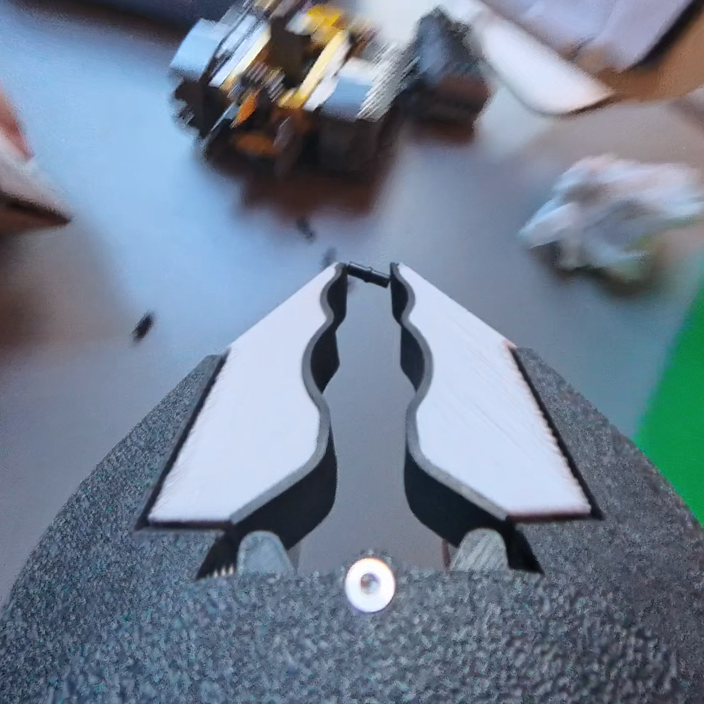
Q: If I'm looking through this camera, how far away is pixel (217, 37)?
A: 27.3 cm
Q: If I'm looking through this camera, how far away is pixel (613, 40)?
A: 25.4 cm
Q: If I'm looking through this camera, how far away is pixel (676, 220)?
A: 24.1 cm
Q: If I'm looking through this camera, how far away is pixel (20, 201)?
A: 21.2 cm
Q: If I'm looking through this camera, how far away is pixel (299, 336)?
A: 10.1 cm
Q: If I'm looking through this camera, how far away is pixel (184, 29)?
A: 38.3 cm
